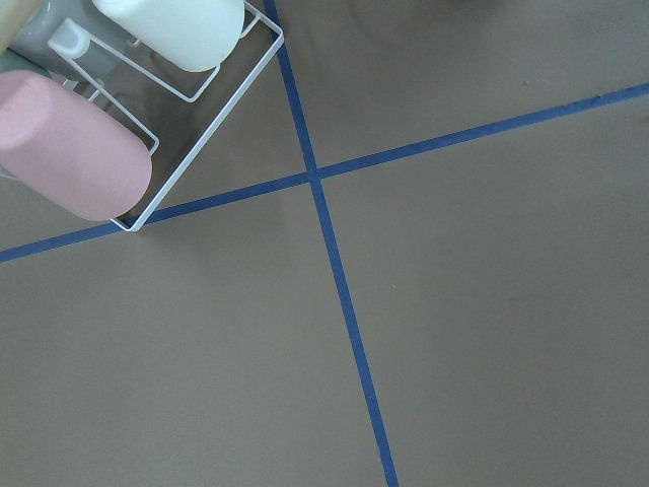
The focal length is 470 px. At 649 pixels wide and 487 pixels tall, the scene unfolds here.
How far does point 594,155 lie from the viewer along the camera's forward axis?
16.53 inches

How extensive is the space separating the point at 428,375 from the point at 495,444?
0.085 meters

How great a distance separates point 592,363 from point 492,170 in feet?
0.632

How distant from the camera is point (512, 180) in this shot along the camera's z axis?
1.383 ft

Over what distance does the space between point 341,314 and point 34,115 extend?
274mm

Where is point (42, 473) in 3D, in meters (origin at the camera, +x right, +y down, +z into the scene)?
(-0.259, 0.208, 0.429)

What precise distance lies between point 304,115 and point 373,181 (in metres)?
0.087

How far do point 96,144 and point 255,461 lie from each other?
0.297m

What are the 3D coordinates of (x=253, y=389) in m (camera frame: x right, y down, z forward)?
(-0.065, 0.129, 0.425)

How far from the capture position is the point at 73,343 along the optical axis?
430 millimetres

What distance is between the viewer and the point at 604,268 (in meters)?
0.418

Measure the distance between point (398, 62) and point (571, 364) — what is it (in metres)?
0.311

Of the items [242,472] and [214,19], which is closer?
[214,19]

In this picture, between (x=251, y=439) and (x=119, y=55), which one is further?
(x=251, y=439)

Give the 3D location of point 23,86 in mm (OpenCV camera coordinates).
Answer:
(-175, -93, 272)

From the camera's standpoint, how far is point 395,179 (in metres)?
0.425

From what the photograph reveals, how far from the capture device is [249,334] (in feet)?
1.398

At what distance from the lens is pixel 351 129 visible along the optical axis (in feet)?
1.400

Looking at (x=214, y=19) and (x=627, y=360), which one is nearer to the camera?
(x=214, y=19)

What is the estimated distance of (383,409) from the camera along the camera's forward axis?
0.422 meters

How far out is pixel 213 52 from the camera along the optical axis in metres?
0.335
